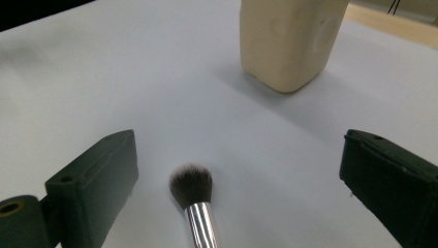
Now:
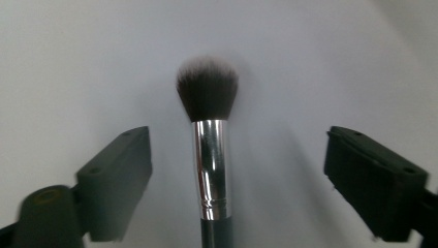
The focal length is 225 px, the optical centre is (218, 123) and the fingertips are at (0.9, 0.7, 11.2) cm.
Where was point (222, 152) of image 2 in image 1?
[210, 225]
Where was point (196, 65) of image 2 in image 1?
[182, 169]
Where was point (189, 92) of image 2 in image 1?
[179, 187]
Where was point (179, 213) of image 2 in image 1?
out of view
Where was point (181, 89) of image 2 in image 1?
[173, 187]
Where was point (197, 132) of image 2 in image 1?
[189, 214]
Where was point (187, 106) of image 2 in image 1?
[178, 199]
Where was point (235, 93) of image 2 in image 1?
[210, 182]
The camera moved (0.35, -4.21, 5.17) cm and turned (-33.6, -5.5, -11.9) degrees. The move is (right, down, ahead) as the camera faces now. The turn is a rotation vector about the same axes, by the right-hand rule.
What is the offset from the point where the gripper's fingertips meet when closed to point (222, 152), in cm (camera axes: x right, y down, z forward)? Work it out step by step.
In image 1: (210, 225)
Lens distortion: small
With the camera's turn undone = (210, 225) rotated by (33.6, 5.5, 11.9) degrees = (226, 86)
Shift in y = 86 − 152 = -66 px
Pixels from centre = 86 − 123 = -37 px
Depth = (focal length × move down − pixels from centre × move ahead) ÷ shift = (225 × (-4.21) − (-37) × 5.17) ÷ (-66) = (-947.25 − (-191.29)) ÷ (-66) = -755.96 ÷ (-66) = 11.5 cm
Right of the camera = (x − centre x) × depth ÷ focal length = (222 − 218) × 11.5 ÷ 225 = 0.2 cm
Down from the camera = (y − centre y) × depth ÷ focal length = (152 − 123) × 11.5 ÷ 225 = 1.5 cm
Offset = (right, down, depth) − fingertips = (0.2, 1.5, 11.5) − (0.9, 0.7, 11.2) = (-0.7, 0.8, 0.3) cm
Between the fingers? yes
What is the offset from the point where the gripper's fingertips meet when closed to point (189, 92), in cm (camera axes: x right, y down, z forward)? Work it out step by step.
In image 1: (179, 187)
Lens distortion: small
With the camera's turn undone = (179, 187) rotated by (33.6, 5.5, 11.9) degrees = (203, 45)
Shift in y = 45 − 92 = -47 px
Pixels from centre = 45 − 123 = -78 px
Depth = (focal length × move down − pixels from centre × move ahead) ÷ shift = (225 × (-4.21) − (-78) × 5.17) ÷ (-47) = (-947.25 − (-403.26)) ÷ (-47) = -543.99 ÷ (-47) = 11.6 cm
Right of the camera = (x − centre x) × depth ÷ focal length = (189 − 218) × 11.6 ÷ 225 = -1.5 cm
Down from the camera = (y − centre y) × depth ÷ focal length = (92 − 123) × 11.6 ÷ 225 = -1.6 cm
Offset = (right, down, depth) − fingertips = (-1.5, -1.6, 11.6) − (0.9, 0.7, 11.2) = (-2.4, -2.3, 0.4) cm
Between the fingers? no
